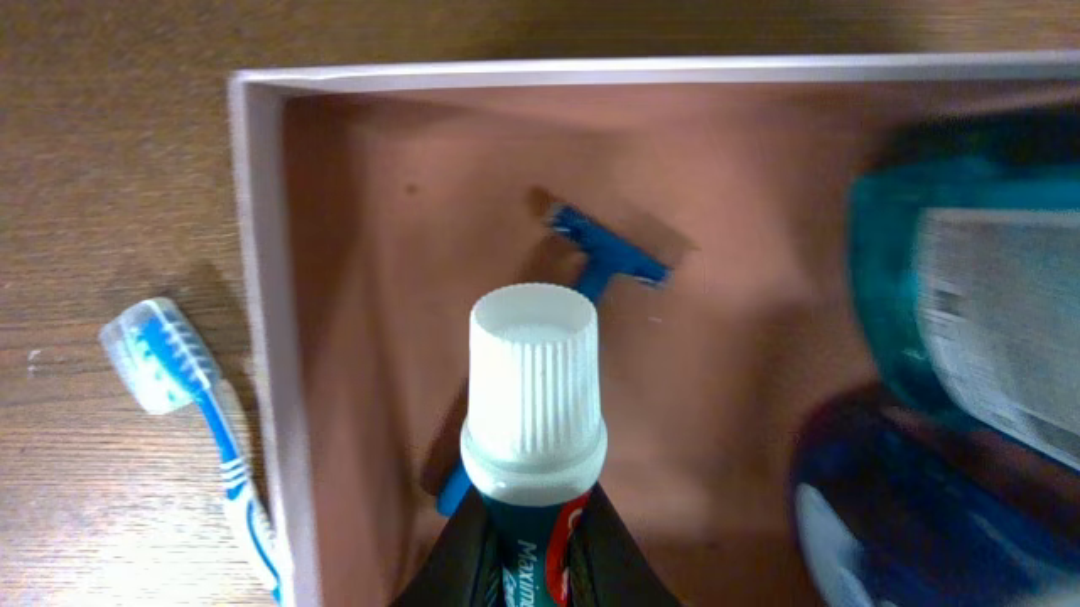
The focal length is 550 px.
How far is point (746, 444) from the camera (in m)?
0.196
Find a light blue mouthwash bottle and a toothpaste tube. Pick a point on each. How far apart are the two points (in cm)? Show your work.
Light blue mouthwash bottle: pixel (966, 213), depth ~ 12.7 cm
Toothpaste tube: pixel (534, 432), depth ~ 6.8 cm
Difference across the image ~ 10.7 cm
Depth difference = 12.7 - 6.8 = 5.9 cm
Straight-line distance = sqrt(difference across the image**2 + depth difference**2) = sqrt(10.7**2 + 5.9**2) = 12.2 cm
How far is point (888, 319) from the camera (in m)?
0.161
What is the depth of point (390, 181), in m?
0.183
